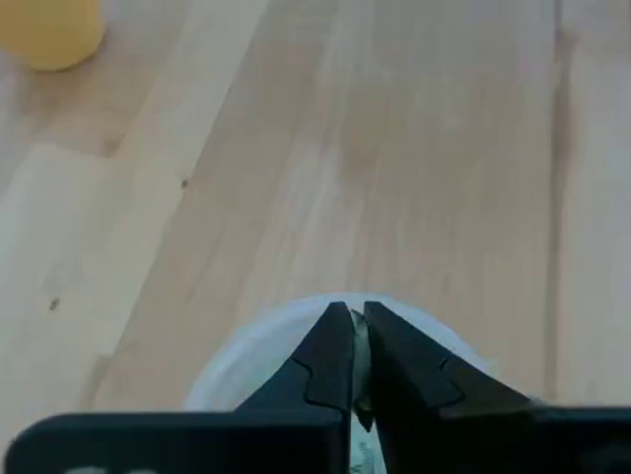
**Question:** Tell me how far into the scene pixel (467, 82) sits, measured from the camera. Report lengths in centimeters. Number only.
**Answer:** 25.4

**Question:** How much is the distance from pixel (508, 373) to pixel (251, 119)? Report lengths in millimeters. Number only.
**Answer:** 183

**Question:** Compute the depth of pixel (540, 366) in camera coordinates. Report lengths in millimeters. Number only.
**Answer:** 186

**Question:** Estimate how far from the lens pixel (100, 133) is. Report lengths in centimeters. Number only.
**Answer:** 23.7

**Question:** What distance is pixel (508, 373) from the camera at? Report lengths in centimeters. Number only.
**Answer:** 18.4

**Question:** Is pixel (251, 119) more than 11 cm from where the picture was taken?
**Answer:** yep

